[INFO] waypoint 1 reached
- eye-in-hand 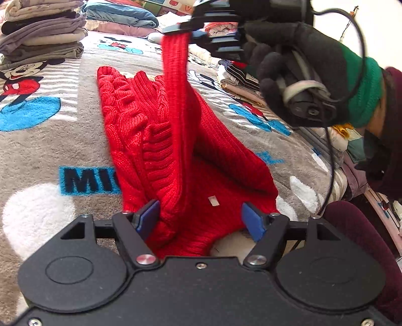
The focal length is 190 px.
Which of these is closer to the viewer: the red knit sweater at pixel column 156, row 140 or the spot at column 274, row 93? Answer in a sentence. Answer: Looking at the red knit sweater at pixel column 156, row 140 and the spot at column 274, row 93, the camera sits closer to the spot at column 274, row 93.
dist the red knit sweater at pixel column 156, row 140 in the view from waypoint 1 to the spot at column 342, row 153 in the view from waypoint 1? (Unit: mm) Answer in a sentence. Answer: As the crow flies, the red knit sweater at pixel column 156, row 140 in the view from waypoint 1 to the spot at column 342, row 153 in the view from waypoint 1 is 632 millimeters.
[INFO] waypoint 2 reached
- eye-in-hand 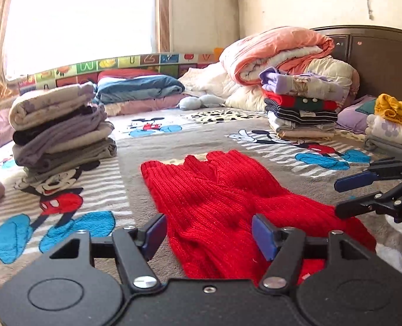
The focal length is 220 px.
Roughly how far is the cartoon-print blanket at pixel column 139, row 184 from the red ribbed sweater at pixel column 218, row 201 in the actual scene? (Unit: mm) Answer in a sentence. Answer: Taking depth into account, the cartoon-print blanket at pixel column 139, row 184 and the red ribbed sweater at pixel column 218, row 201 are 171 millimeters apart.
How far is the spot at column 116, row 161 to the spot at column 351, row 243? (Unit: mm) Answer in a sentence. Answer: The direct distance between the spot at column 116, row 161 and the spot at column 351, row 243 works out to 479 millimeters.
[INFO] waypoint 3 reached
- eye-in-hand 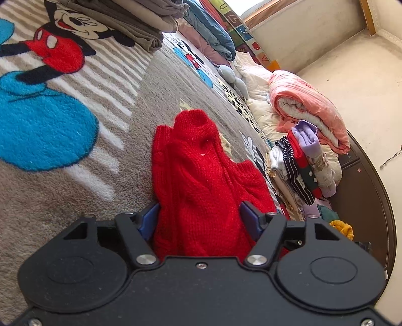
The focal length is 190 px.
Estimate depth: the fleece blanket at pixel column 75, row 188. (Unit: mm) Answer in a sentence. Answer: From the viewpoint of this photo, the fleece blanket at pixel column 75, row 188 is 95 millimeters away.
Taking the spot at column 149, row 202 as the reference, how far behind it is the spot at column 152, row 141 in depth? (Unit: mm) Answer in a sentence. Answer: The depth gap between the spot at column 149, row 202 and the farther spot at column 152, row 141 is 44 millimeters.
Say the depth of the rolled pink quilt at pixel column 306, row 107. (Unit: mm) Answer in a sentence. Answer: The picture puts the rolled pink quilt at pixel column 306, row 107 at a depth of 842 millimeters.
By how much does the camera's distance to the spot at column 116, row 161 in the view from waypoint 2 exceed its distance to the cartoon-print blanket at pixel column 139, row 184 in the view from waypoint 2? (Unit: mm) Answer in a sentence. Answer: The difference in camera distance, the spot at column 116, row 161 in the view from waypoint 2 minus the cartoon-print blanket at pixel column 139, row 184 in the view from waypoint 2, is 110 millimeters.
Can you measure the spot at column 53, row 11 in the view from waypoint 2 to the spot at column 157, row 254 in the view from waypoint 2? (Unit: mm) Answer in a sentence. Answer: The direct distance between the spot at column 53, row 11 in the view from waypoint 2 and the spot at column 157, row 254 in the view from waypoint 2 works out to 2047 millimeters.
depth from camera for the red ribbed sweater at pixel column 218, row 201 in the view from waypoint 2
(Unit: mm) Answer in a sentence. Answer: The red ribbed sweater at pixel column 218, row 201 in the view from waypoint 2 lies at roughly 251 millimeters from the camera.
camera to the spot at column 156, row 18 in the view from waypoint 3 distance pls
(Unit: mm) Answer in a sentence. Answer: The z-distance from the camera to the spot at column 156, row 18 in the view from waypoint 3 is 286 millimeters.
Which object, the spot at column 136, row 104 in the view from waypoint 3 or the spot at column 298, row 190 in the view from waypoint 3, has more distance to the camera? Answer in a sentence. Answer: When the spot at column 136, row 104 in the view from waypoint 3 and the spot at column 298, row 190 in the view from waypoint 3 are compared by camera distance, the farther is the spot at column 298, row 190 in the view from waypoint 3.
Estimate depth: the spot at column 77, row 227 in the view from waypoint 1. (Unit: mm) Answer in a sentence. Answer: The camera's distance to the spot at column 77, row 227 in the view from waypoint 1 comes out to 74 millimeters.
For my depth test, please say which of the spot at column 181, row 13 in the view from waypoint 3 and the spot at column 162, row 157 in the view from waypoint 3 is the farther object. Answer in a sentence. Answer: Given the spot at column 181, row 13 in the view from waypoint 3 and the spot at column 162, row 157 in the view from waypoint 3, the farther one from the lens is the spot at column 181, row 13 in the view from waypoint 3.
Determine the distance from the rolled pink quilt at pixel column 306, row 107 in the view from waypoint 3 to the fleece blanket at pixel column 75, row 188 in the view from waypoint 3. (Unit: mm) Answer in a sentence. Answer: Measured point to point, the rolled pink quilt at pixel column 306, row 107 in the view from waypoint 3 and the fleece blanket at pixel column 75, row 188 in the view from waypoint 3 are 1017 millimeters apart.
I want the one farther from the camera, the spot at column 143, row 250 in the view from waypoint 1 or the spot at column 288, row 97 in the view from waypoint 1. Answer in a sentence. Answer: Of the spot at column 143, row 250 in the view from waypoint 1 and the spot at column 288, row 97 in the view from waypoint 1, the more remote from the camera is the spot at column 288, row 97 in the view from waypoint 1.
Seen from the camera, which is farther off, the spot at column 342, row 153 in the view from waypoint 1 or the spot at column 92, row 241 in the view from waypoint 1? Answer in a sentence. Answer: As for the spot at column 342, row 153 in the view from waypoint 1 and the spot at column 92, row 241 in the view from waypoint 1, the farther away is the spot at column 342, row 153 in the view from waypoint 1.
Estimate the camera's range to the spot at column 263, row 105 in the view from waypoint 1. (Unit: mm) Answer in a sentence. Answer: The camera sees the spot at column 263, row 105 in the view from waypoint 1 at a depth of 628 millimeters.
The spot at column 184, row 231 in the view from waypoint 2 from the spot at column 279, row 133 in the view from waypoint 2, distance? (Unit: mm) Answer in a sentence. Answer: Between the spot at column 184, row 231 in the view from waypoint 2 and the spot at column 279, row 133 in the view from waypoint 2, the distance is 484 millimeters.
